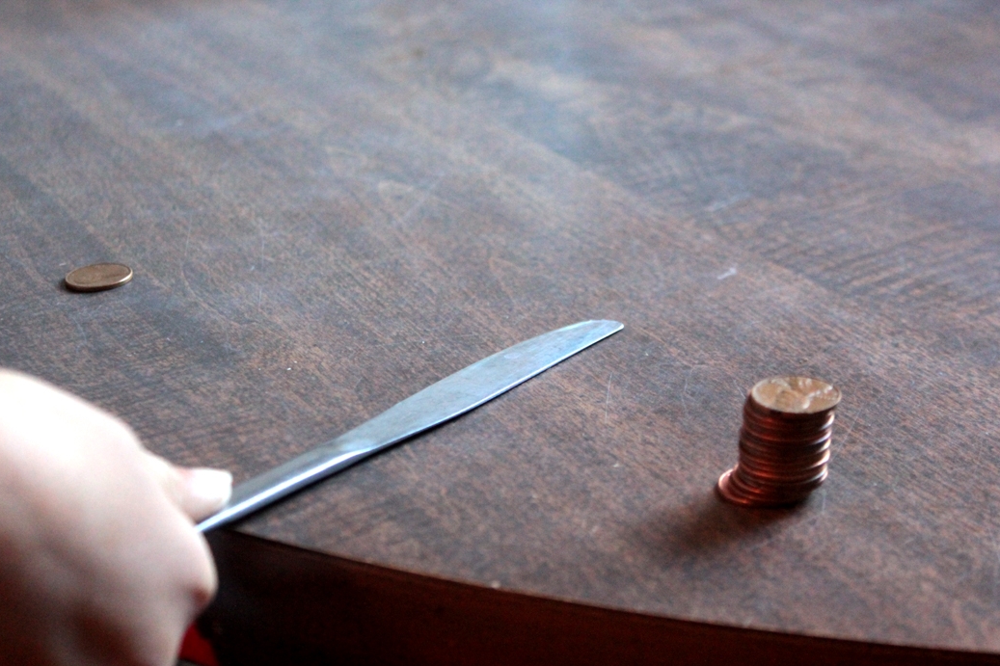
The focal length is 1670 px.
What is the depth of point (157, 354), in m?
0.395
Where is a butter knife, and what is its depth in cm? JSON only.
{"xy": [414, 414], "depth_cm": 36.6}
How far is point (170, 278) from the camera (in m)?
0.436
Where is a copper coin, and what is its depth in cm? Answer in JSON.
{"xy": [796, 394], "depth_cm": 33.1}
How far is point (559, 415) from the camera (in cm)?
37.0
